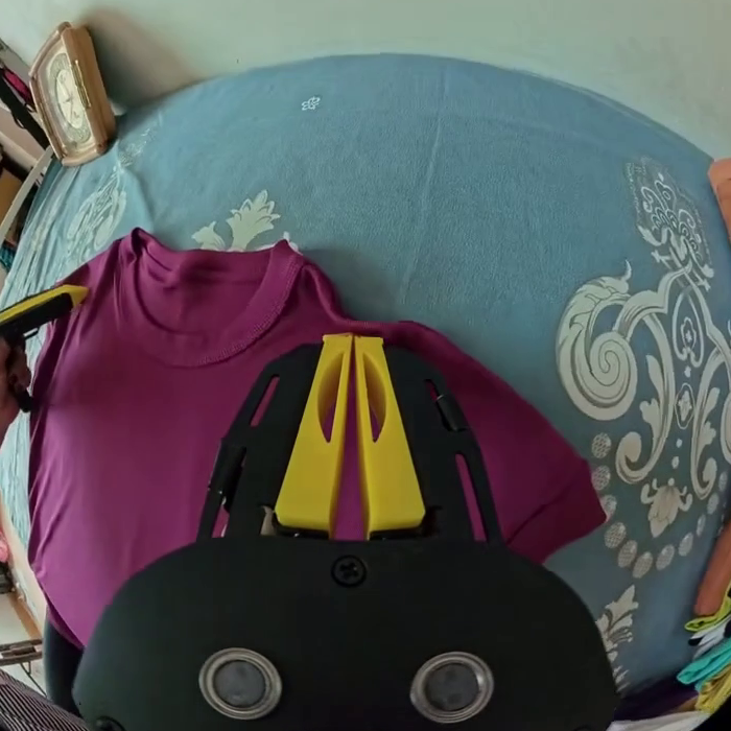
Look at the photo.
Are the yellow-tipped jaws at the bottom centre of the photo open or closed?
Closed, tips together

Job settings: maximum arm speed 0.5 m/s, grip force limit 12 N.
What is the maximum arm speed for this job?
0.5 m/s

Has the spot at pixel [202, 179] got more than 4 in of space between it and the camera? (Y/N)
Y

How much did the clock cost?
The photo can't show what the clock cost.

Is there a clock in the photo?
Yes, at the upper left

Which of the two, the spot at pixel [504, 386] or the shirt at [159, 421], is further from the camera?
The shirt at [159, 421] sits farther back.

How far into the scene is the spot at pixel [538, 201], counting from the camera? In inches, please.
Maybe 6.5 in.

